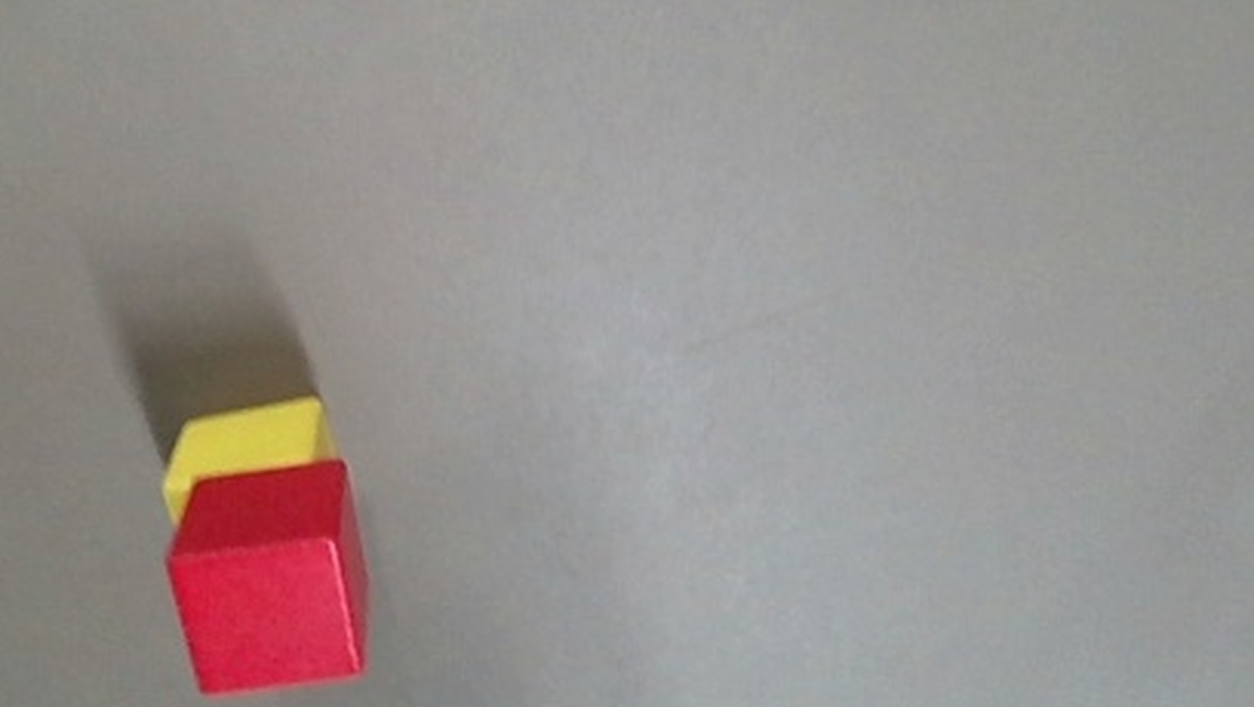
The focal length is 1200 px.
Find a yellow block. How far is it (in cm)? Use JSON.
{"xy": [244, 447], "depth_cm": 39.8}
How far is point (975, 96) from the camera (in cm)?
40.1
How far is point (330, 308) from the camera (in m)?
0.413
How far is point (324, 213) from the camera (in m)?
0.400
